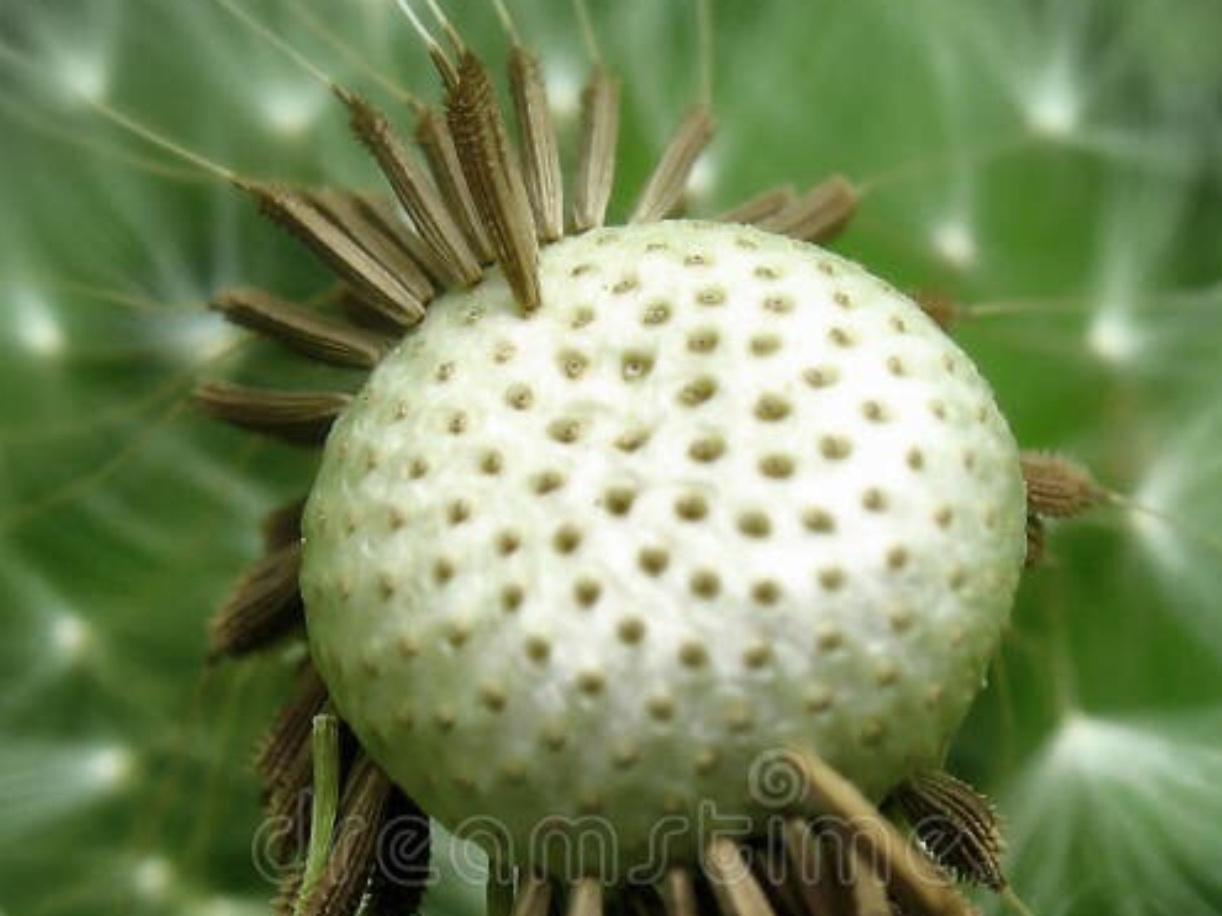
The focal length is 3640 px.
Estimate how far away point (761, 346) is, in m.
0.050
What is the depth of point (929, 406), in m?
0.051
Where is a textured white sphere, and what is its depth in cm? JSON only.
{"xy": [660, 537], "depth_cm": 4.9}
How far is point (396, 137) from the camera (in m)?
0.054
